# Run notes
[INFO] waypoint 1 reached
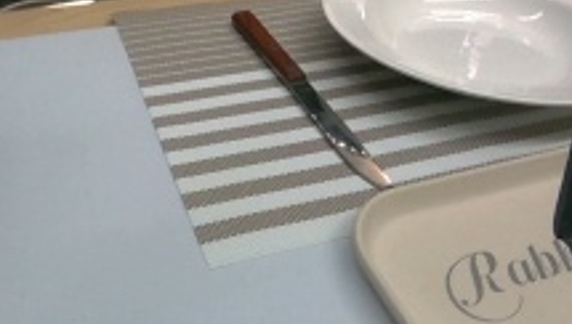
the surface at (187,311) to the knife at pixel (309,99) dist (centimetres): 15.9
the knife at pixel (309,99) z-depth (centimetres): 34.6
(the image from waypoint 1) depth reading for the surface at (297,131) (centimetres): 32.7
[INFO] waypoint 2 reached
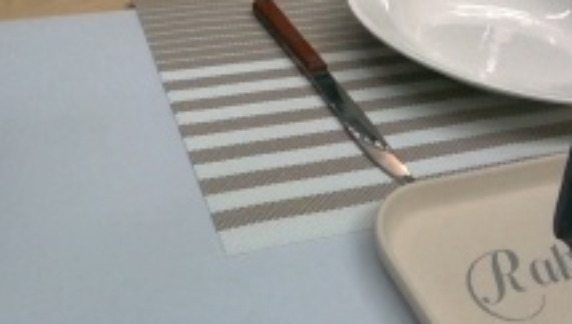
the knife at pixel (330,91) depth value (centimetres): 34.1
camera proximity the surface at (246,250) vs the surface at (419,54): surface at (246,250)
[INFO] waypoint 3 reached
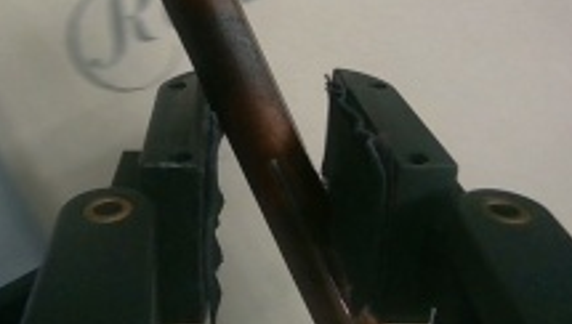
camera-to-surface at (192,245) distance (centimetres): 7.9
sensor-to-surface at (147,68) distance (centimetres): 14.6
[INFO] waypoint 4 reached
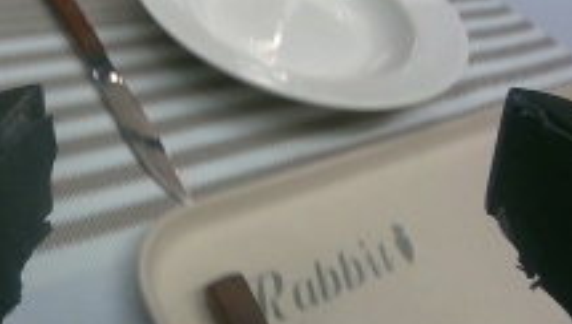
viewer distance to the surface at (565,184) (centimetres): 8.7
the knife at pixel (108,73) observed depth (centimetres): 29.5
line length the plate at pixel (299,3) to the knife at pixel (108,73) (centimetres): 15.5
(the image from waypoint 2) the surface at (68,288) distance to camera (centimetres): 22.5
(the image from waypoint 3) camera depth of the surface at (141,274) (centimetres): 6.1
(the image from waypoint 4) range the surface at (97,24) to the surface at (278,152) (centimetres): 13.3
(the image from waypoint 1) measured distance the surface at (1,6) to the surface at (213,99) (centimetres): 169.3
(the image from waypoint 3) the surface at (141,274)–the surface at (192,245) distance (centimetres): 1.8
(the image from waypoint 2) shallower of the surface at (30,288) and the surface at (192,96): surface at (30,288)
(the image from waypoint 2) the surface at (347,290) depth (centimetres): 24.0
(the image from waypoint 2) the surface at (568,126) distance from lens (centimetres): 34.2
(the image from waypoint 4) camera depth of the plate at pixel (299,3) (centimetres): 39.3
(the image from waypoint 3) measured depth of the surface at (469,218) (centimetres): 7.3
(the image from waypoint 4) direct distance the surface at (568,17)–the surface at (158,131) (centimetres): 40.4
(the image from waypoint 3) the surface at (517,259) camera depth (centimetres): 6.7
